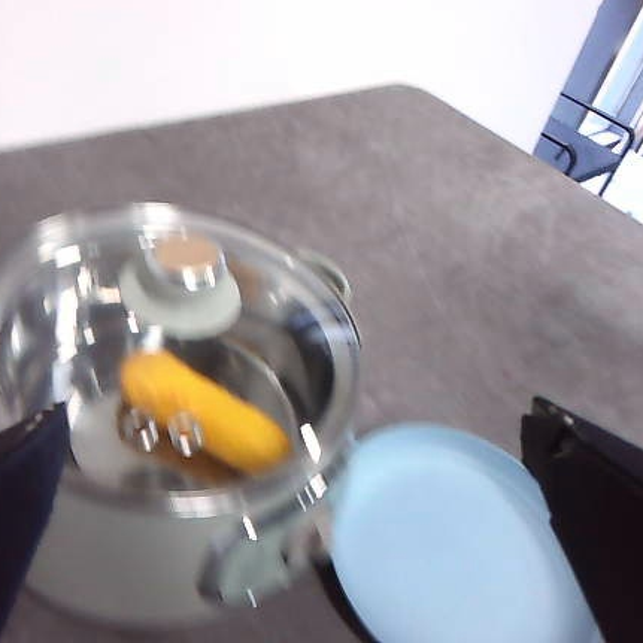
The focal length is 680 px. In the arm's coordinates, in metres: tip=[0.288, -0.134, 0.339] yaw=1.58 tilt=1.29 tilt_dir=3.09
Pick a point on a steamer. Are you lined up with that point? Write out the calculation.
Steamer: at (145, 525)
Where the gripper would land if it went straight down: below the image
Offset right in the image ≈ -0.038 m
Offset up in the image ≈ 0.110 m
Image right, in the arm's axes = (cos(yaw), sin(yaw)) = (cos(1.58), sin(1.58)) = (-0.009, 1.000)
Image up, in the arm's axes = (-sin(yaw), cos(yaw)) = (-1.000, -0.009)
Move = offset right × image right + offset up × image up = -0.038 × (-0.009, 1.000) + 0.110 × (-1.000, -0.009) = (-0.110, -0.039) m
Goal = tip + move = (0.288, -0.134) + (-0.110, -0.039) = (0.178, -0.173) m
Length of the move = √((-0.110)² + (-0.039)²) = 0.117 m
Lined up (within 0.02 m)? 0.117 ≥ 0.02, so no
